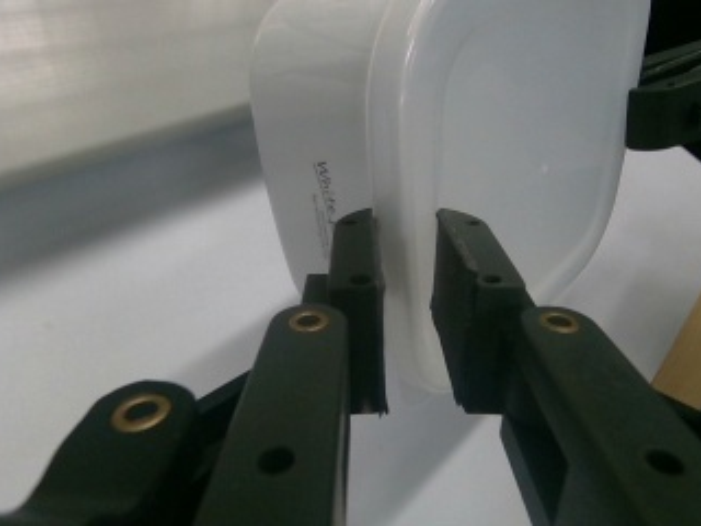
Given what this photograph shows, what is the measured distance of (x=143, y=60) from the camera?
0.260 meters

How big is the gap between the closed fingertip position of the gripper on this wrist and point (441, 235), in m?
0.016

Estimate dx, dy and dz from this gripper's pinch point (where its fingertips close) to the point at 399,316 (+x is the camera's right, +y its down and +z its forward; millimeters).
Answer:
(-4, 7, 6)

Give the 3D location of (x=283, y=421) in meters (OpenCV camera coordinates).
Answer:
(-0.008, 0.018, 0.056)

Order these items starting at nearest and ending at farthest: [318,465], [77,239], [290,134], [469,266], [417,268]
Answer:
1. [318,465]
2. [469,266]
3. [417,268]
4. [290,134]
5. [77,239]

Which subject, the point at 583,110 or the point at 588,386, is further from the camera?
the point at 583,110

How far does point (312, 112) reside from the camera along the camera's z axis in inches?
4.85

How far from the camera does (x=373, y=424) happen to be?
200 millimetres

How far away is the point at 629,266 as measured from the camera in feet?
1.017

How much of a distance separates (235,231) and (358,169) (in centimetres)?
12.7

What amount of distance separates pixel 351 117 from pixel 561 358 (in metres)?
0.076

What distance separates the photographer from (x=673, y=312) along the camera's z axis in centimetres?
29.9

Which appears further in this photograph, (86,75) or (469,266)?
(86,75)

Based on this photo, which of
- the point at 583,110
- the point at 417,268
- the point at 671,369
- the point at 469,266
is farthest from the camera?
the point at 671,369

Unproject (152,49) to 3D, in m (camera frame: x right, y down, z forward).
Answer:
(-0.110, -0.119, 0.267)

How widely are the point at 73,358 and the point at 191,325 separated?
43mm

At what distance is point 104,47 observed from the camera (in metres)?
0.257

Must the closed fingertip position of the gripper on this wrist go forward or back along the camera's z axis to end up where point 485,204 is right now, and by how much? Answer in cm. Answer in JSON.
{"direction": "forward", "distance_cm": 4.7}

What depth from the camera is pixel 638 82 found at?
187mm

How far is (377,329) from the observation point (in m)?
0.083

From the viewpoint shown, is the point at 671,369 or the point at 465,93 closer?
the point at 465,93

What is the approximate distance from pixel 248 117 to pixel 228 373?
5.93 inches

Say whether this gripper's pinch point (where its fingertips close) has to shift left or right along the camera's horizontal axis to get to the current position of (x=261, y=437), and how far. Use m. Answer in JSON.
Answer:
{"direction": "left", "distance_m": 0.026}

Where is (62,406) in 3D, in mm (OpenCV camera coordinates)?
(-101, 51, 171)

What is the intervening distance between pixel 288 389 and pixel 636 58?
0.634ft

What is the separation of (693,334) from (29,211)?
1.269 feet

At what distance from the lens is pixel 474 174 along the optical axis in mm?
148
